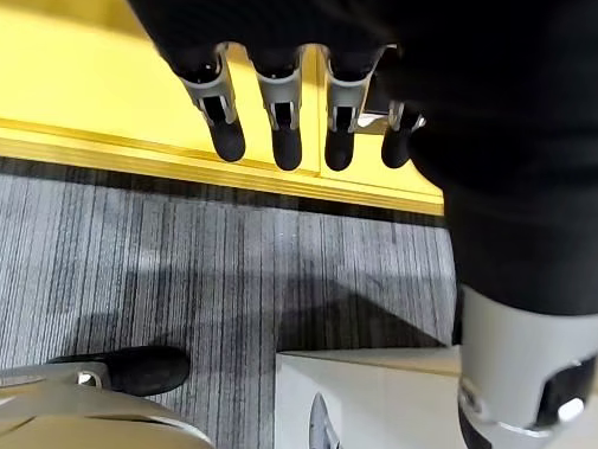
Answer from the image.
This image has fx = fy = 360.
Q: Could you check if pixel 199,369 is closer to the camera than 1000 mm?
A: yep
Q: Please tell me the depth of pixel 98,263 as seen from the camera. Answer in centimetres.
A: Looks like 54.5 cm.
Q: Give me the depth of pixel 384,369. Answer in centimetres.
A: It's roughly 28.8 cm from the lens.
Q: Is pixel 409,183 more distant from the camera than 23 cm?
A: yep
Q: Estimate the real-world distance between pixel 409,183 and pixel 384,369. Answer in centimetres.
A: They're about 28.3 cm apart.
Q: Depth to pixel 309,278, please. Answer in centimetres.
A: Its depth is about 62.8 cm.
